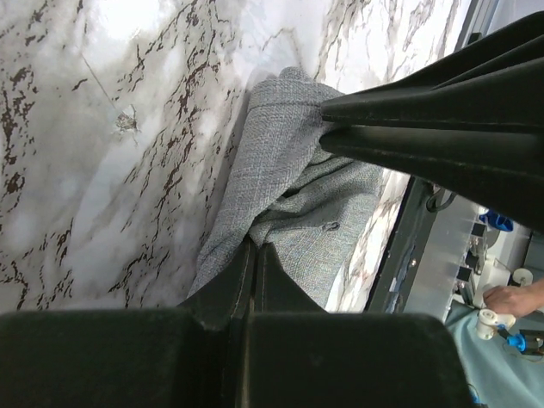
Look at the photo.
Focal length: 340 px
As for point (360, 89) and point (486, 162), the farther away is point (360, 89).
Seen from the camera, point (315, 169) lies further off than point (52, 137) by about 0.059 m.
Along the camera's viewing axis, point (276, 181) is 0.127 m out.
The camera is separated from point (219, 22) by 0.119 m.
